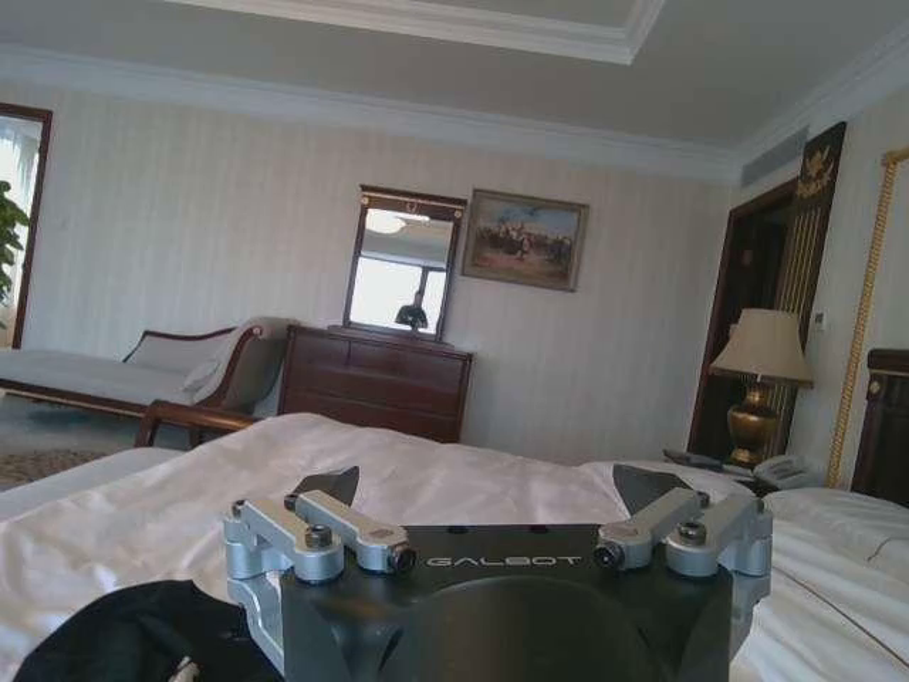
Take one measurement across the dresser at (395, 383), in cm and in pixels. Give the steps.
Real span ≈ 109.8 cm
Endpoints: (284, 364), (465, 396)
Span in the image = √((465 - 284)² + (396 - 364)²) = 184 px
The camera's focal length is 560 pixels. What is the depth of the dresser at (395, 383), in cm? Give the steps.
Depth = focal length × real span / span in the image = 560 × 109.8 / 184 = 334.2 cm
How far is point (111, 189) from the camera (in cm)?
379.7
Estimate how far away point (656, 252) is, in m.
3.670
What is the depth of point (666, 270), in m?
3.671
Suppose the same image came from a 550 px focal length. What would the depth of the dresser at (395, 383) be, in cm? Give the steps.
Depth = focal length × real span / span in the image = 550 × 109.8 / 184 = 328.2 cm
